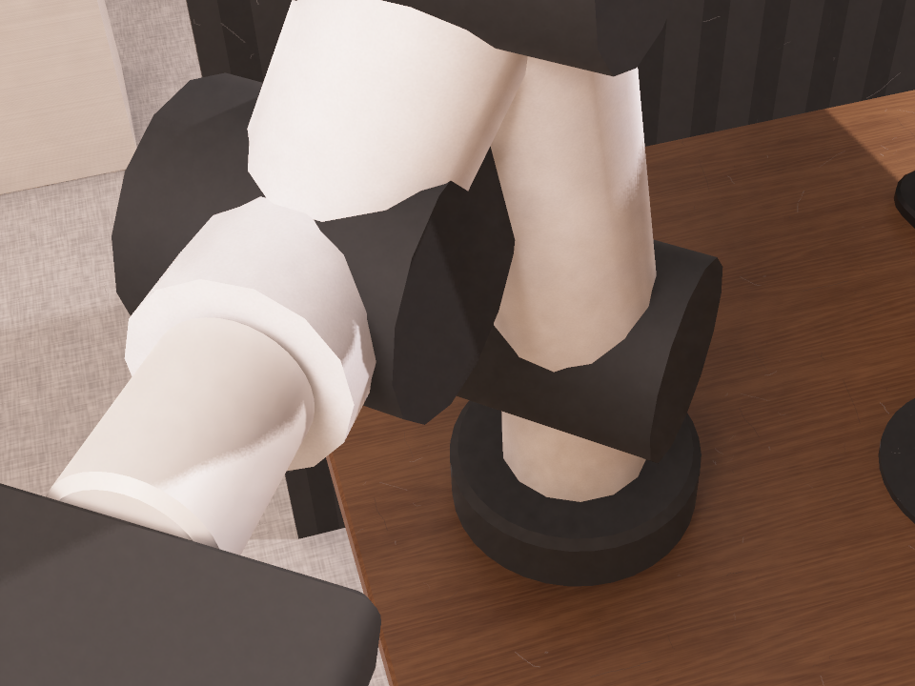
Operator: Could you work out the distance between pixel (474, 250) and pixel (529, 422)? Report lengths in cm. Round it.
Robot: 18
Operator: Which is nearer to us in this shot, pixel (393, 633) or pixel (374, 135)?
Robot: pixel (374, 135)
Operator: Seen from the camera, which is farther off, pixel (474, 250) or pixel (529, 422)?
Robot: pixel (529, 422)
